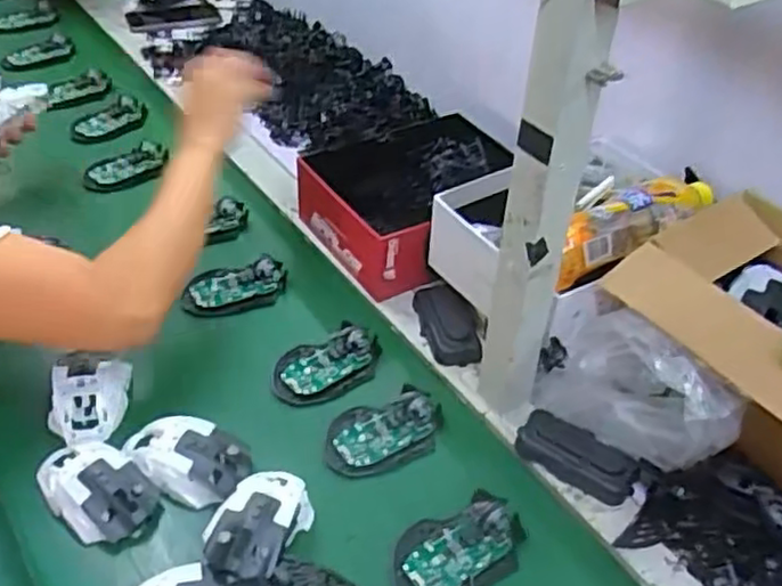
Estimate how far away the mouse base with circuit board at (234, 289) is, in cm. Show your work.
Edges: (182, 304), (288, 273)
Real size ≈ 12.2 cm
Apparent size = √((288 − 182)² + (304 − 273)²) = 110 px
Focal length ≈ 780 px
Depth = focal length × real size / apparent size = 780 × 12.2 / 110 = 86.5 cm
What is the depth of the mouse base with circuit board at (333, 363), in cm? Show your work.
Edges: (273, 392), (377, 338)
Real size ≈ 11.8 cm
Apparent size = √((377 − 273)² + (392 − 338)²) = 117 px
Depth = focal length × real size / apparent size = 780 × 11.8 / 117 = 78.7 cm
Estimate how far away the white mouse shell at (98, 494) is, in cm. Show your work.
Edges: (55, 451), (139, 535)
Real size ≈ 10.1 cm
Apparent size = √((139 − 55)² + (535 − 451)²) = 119 px
Depth = focal length × real size / apparent size = 780 × 10.1 / 119 = 66.2 cm
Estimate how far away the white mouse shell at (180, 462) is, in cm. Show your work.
Edges: (153, 420), (228, 496)
Real size ≈ 9.4 cm
Apparent size = √((228 − 153)² + (496 − 420)²) = 107 px
Depth = focal length × real size / apparent size = 780 × 9.4 / 107 = 68.5 cm
